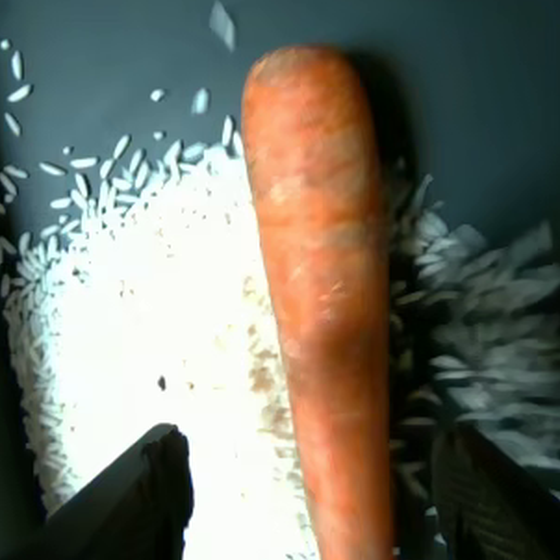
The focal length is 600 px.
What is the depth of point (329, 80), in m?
0.129
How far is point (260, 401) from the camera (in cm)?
15.8
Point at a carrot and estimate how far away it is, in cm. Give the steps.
Pixel: (306, 112)
Edge pixels: (276, 321), (386, 304)
Span in the image = √((386 - 276)² + (321 - 304)²) = 111 px
Physical span ≈ 2.4 cm
Depth = focal length × physical span / span in the image = 600 × 2.4 / 111 = 13.0 cm
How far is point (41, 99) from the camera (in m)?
0.158
